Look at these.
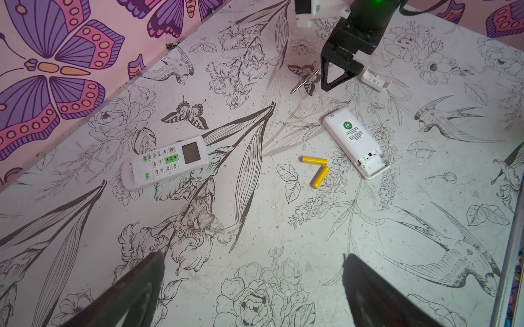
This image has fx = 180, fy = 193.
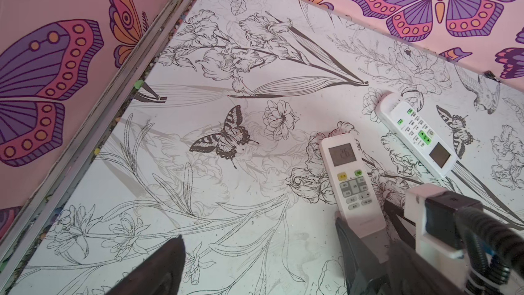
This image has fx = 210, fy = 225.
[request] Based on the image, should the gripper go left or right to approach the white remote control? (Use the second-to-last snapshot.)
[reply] right
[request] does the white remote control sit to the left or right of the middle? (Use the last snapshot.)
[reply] right
